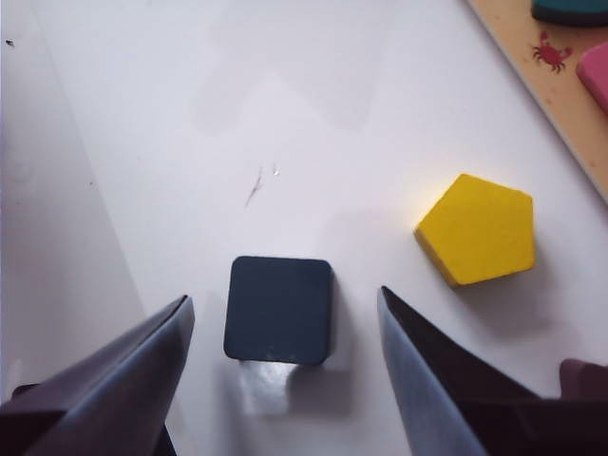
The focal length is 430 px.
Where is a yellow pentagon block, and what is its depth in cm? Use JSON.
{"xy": [478, 230], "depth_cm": 13.7}
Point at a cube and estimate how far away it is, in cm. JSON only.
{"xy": [277, 310], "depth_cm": 14.0}
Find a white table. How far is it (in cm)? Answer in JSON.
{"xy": [285, 113], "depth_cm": 17.1}
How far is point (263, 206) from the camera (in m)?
0.17
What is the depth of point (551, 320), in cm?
14.3
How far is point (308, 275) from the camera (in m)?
0.14
